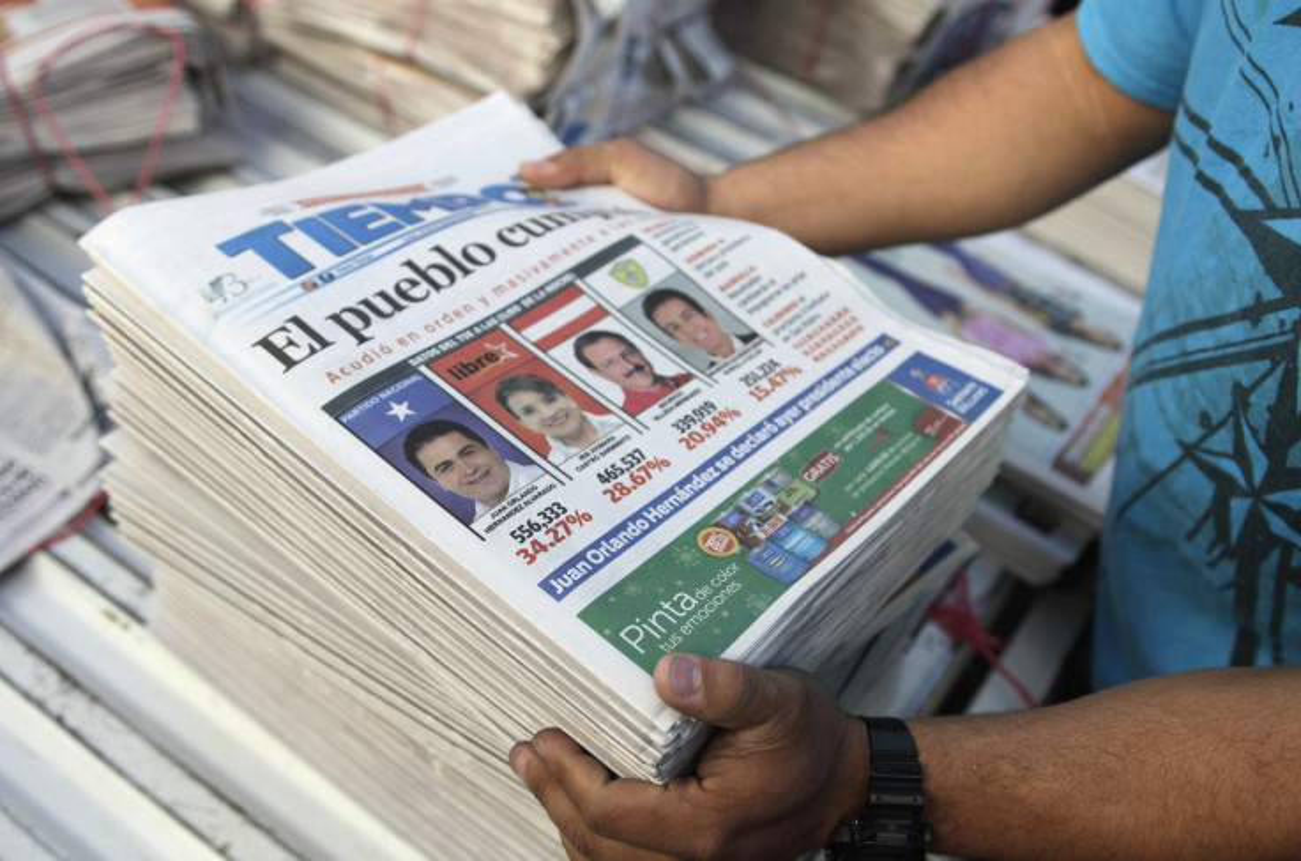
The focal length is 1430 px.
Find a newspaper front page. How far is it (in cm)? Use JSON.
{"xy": [571, 393], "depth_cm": 57.2}
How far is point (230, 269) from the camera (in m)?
0.560
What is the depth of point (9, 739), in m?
0.642
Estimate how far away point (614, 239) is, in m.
0.636
